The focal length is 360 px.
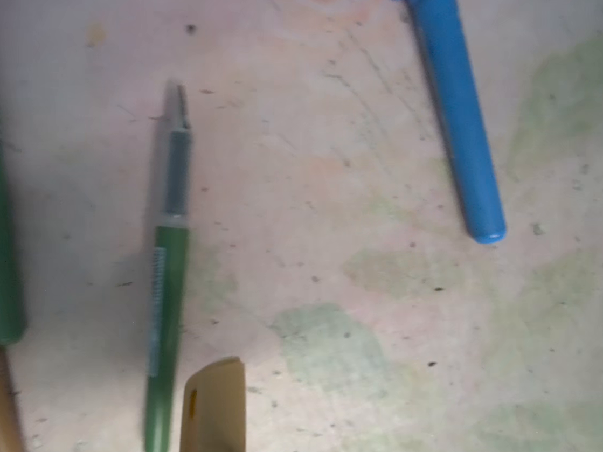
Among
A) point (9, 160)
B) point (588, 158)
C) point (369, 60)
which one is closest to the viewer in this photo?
point (9, 160)

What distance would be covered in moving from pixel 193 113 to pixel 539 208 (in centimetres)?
12.8

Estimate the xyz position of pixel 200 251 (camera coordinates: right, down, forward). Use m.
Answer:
(-0.036, 0.009, 0.124)

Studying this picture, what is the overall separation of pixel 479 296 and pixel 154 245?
121 mm

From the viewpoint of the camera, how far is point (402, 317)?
5.69 inches

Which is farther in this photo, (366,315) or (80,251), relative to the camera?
(366,315)

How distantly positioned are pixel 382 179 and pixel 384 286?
0.119 ft

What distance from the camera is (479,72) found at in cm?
15.1

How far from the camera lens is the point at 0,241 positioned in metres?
0.101

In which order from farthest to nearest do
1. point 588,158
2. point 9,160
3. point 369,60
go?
1. point 588,158
2. point 369,60
3. point 9,160

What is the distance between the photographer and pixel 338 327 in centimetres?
13.8

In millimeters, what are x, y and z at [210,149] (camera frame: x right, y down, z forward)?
(-32, -25, 126)

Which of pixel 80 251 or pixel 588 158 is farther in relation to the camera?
pixel 588 158

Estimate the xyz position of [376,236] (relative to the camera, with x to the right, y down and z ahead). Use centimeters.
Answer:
(2.5, 0.5, 14.2)

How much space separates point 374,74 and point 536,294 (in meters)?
0.097

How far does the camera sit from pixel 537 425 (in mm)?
159

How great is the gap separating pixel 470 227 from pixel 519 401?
6.6cm

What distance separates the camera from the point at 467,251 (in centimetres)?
15.1

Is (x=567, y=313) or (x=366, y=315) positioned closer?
(x=366, y=315)

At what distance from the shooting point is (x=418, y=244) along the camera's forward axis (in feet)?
0.479

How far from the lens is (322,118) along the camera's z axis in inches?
5.38

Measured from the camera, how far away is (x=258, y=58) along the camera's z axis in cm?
13.1

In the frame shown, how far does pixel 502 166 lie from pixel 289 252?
81 millimetres
